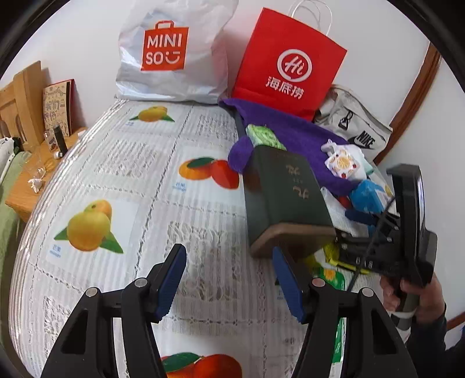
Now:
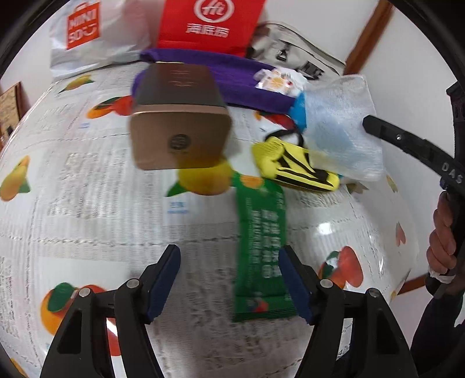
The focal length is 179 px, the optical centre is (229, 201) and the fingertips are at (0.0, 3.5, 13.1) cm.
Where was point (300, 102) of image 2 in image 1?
[361, 190]
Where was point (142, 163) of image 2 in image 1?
[257, 253]
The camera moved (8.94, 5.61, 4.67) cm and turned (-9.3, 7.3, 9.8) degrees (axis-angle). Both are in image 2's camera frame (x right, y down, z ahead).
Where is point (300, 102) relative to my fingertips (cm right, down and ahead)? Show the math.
Match in image 1: (361, 190)
Lens distortion: too large to triangulate
Estimated depth ~ 24.8 cm
Right of the camera ~ 11.8 cm
Down from the camera ~ -16.5 cm
From the fingertips = (right, down, depth) - fingertips = (11.8, -16.5, 24.8) - (0.0, 3.5, 13.1) = (11.8, -20.0, 11.7) cm
Between the fingers? no
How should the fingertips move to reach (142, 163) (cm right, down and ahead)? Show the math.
Match in image 1: (257, 253)
Lens distortion: too large to triangulate
Estimated depth ~ 14.0 cm
Right of the camera ~ -7.6 cm
Down from the camera ~ -3.4 cm
From the fingertips = (right, down, depth) - fingertips = (-7.6, -3.4, 14.0) - (0.0, 3.5, 13.1) = (-7.6, -6.9, 0.9) cm
Between the fingers? no
